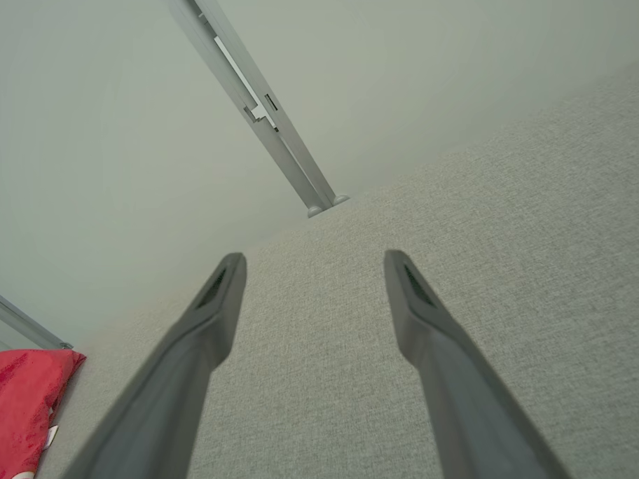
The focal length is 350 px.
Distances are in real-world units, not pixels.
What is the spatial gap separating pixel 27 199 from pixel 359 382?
38.92 inches

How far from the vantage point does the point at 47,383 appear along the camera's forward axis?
0.44 m

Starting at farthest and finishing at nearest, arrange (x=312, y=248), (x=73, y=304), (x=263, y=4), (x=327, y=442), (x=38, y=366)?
(x=73, y=304), (x=263, y=4), (x=38, y=366), (x=312, y=248), (x=327, y=442)

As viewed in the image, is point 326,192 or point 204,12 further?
point 326,192

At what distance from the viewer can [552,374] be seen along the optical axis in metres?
0.18

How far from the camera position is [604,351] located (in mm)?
176

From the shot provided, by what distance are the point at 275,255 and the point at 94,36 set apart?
22.97 inches

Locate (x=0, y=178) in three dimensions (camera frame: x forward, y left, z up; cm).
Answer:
(79.3, 78.9, 15.0)

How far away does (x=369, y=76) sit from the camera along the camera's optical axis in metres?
0.65

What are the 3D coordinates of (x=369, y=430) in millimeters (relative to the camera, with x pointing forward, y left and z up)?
(208, -30, -114)

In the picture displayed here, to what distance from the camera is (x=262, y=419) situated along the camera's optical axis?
0.25 meters

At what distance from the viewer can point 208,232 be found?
2.838 feet

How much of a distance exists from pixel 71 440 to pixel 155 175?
570 millimetres

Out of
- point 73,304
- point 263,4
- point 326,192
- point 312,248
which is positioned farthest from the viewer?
point 73,304

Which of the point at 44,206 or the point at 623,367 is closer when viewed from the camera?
the point at 623,367

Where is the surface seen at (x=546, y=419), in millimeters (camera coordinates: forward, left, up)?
(169, -109, -86)

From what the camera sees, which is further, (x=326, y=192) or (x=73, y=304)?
(x=73, y=304)

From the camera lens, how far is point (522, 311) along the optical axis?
213mm

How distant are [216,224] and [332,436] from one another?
2.321 feet

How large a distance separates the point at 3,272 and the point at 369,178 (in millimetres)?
1098

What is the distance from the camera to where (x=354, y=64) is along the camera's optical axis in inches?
25.04

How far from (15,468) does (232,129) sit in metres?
0.63

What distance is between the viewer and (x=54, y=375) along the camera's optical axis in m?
0.45
